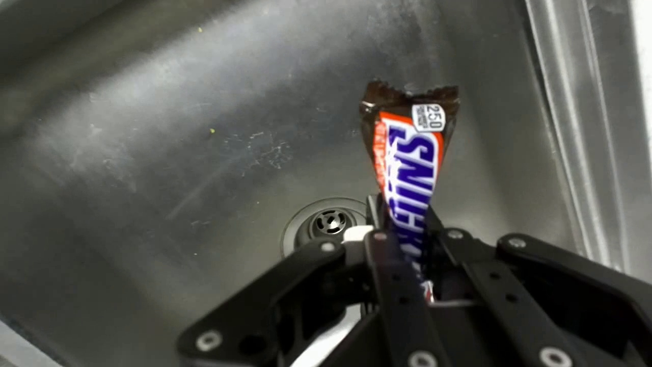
From pixel (219, 195), how far is the drain located at (329, 223)? Reply in plain English. Answer: approx 11.3 centimetres
Are the camera and the drain located at (329, 223) separated by more than 71 centimetres? (Y/N) Answer: N
Which is more close to camera, pixel (235, 57) or pixel (309, 225)? Reply in plain English. Answer: Should be pixel (235, 57).
Does the gap between the lens and the basin floor located at (204, 179) exceed 20 centimetres? (Y/N) Answer: Y
What is the depth value of pixel (191, 135)? Reply in plain English. Answer: The depth is 32.4 centimetres.
Range to pixel (303, 43)? Reply in plain English. Answer: The depth is 30.5 centimetres.
i need the depth for pixel (381, 265)
Reply in plain English. Answer: About 10.2 centimetres.
